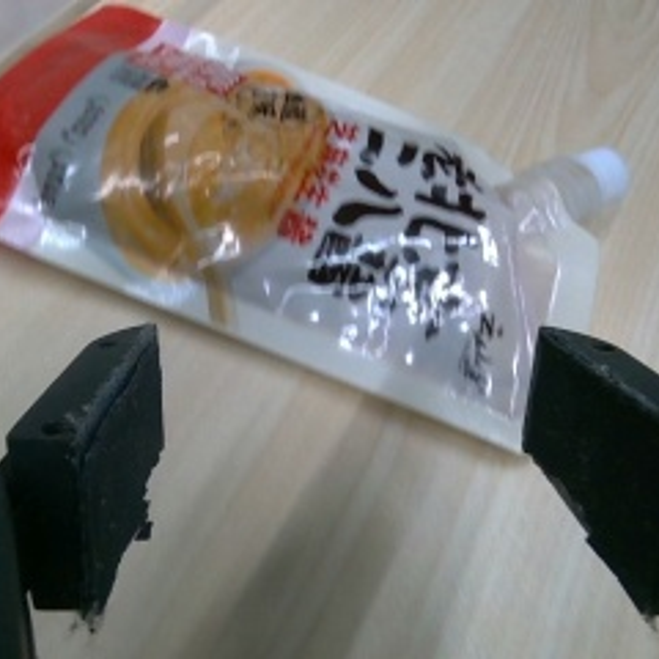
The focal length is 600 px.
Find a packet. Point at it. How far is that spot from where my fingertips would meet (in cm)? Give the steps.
Where the fingertips would meet: pixel (344, 369), depth ≈ 11.4 cm
Packet: pixel (201, 177), depth ≈ 14.5 cm
Ahead = object depth - fingertip depth = 14.5 - 11.4 = 3.1 cm
Right of the fingertips ≈ -3.2 cm
Down from the fingertips ≈ -4.5 cm
Distance = √(ahead² + right² + down²) = √(3.1² + (-3.2)² + (-4.5)²) = 6.3 cm
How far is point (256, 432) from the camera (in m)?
0.139
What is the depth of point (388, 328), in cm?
14.4
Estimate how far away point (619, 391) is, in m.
0.076
